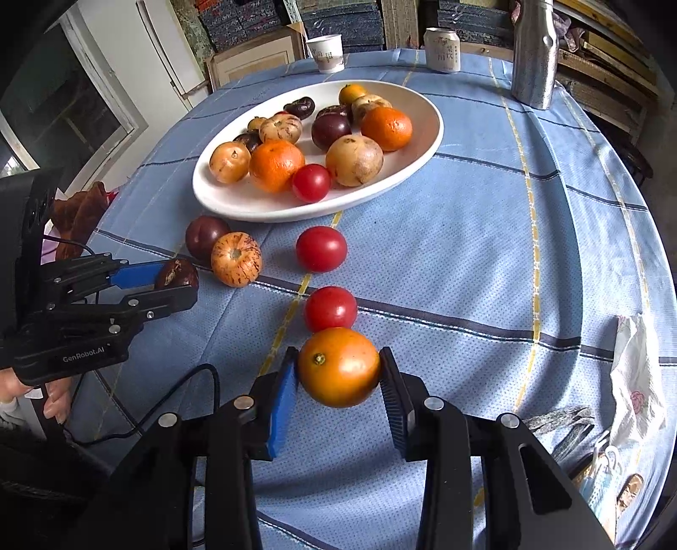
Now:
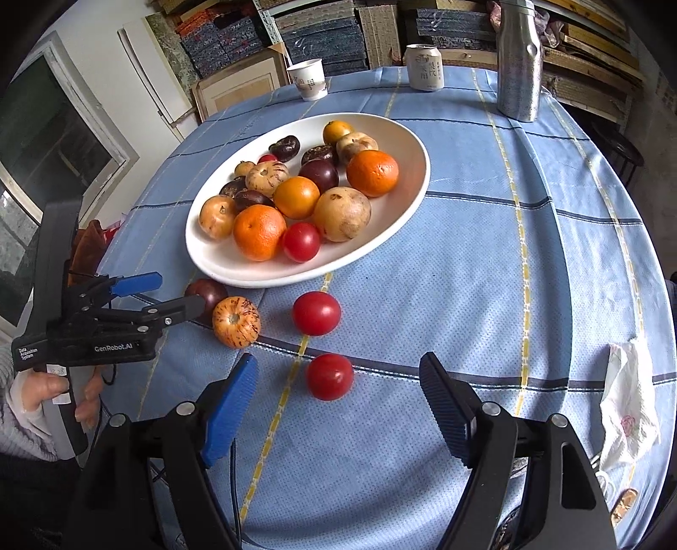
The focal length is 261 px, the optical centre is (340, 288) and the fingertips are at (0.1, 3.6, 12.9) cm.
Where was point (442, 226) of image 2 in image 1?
[453, 183]
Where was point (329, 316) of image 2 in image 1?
[334, 251]
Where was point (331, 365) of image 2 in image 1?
[334, 300]
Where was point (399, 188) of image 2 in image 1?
[411, 145]
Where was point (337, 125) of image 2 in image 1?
[353, 88]
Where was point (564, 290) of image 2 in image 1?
[574, 253]
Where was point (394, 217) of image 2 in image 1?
[406, 164]
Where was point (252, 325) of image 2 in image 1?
[254, 261]
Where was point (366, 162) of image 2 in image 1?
[381, 115]
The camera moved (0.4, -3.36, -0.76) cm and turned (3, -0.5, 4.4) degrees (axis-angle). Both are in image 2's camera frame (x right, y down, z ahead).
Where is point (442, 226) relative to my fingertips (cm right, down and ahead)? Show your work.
Same point in image 1: (453, 183)
Lens distortion: too large to triangulate
Depth ~ 20.6 cm
Right of the camera ~ 8.7 cm
Down from the camera ~ -5.3 cm
Offset = (right, down, depth) - fingertips = (8.7, -5.3, 20.6) - (0.1, 3.6, 12.9) = (8.6, -8.9, 7.7) cm
Would the fingertips close on that exact spot? no
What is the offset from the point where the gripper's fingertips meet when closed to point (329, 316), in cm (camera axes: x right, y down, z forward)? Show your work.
Same point in image 1: (334, 251)
Lens distortion: small
Without the rotation = (334, 251) rotated by (-3, 0.5, -4.4) degrees = (334, 265)
Disparity in y = 265 - 316 = -51 px
Pixels from centre = 265 - 288 = -23 px
Depth = (focal length * move down - pixels from centre * move ahead) / disparity = (261 * (-3.36) - (-23) * (-0.76)) / (-51) = (-876.96 - 17.48) / (-51) = -894.44 / (-51) = 17.5 cm
Right of the camera = (x - centre x) * depth / focal length = (329 - 340) * 17.5 / 261 = -0.7 cm
Down from the camera = (y - centre y) * depth / focal length = (316 - 288) * 17.5 / 261 = 1.9 cm
Offset = (right, down, depth) - fingertips = (-0.7, 1.9, 17.5) - (0.1, 3.6, 12.9) = (-0.8, -1.7, 4.6) cm
Would the fingertips close on that exact spot? no
